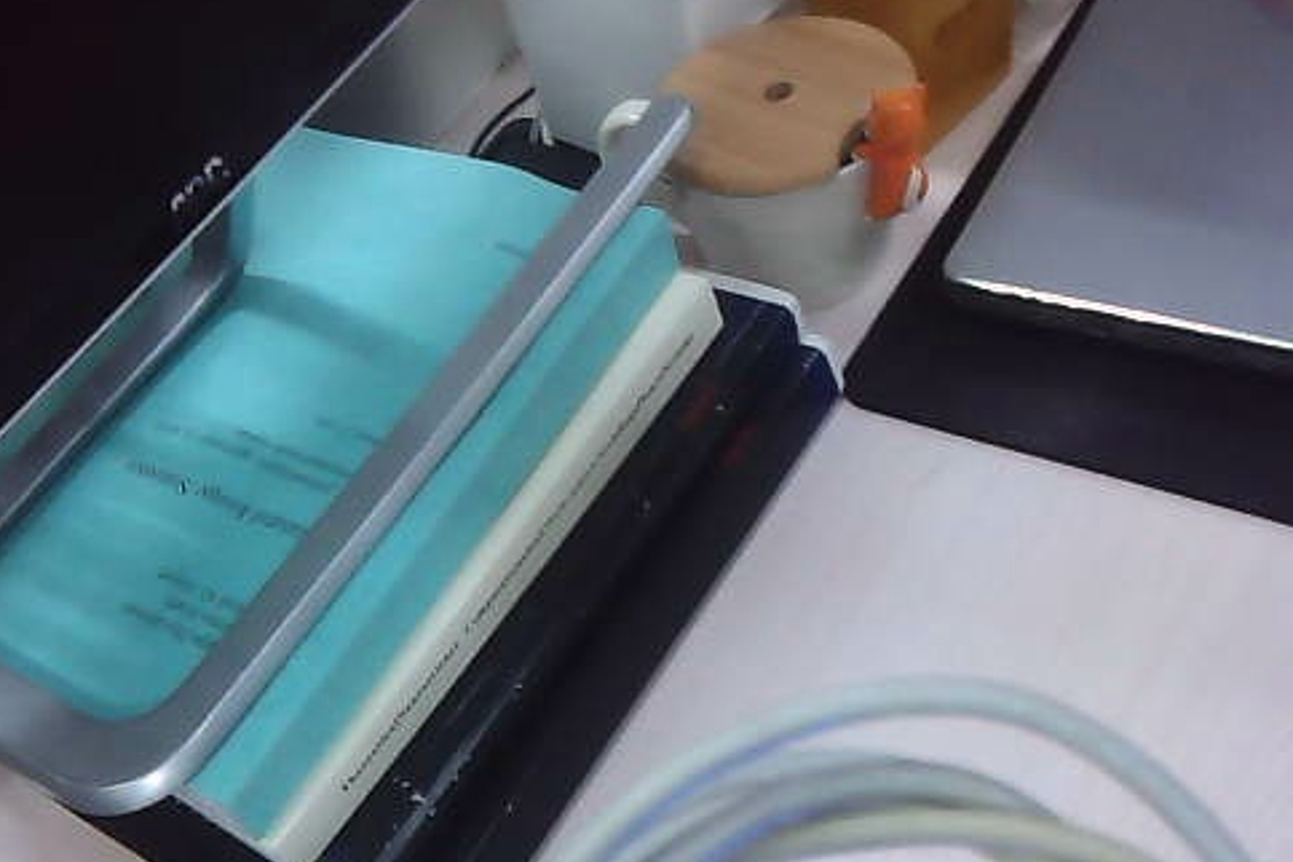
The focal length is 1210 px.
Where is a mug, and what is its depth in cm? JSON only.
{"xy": [809, 242], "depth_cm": 48.1}
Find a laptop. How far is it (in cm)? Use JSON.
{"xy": [1219, 172], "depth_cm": 48.2}
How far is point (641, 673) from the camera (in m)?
0.429
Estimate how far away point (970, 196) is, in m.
0.534
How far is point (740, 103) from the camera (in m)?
0.481
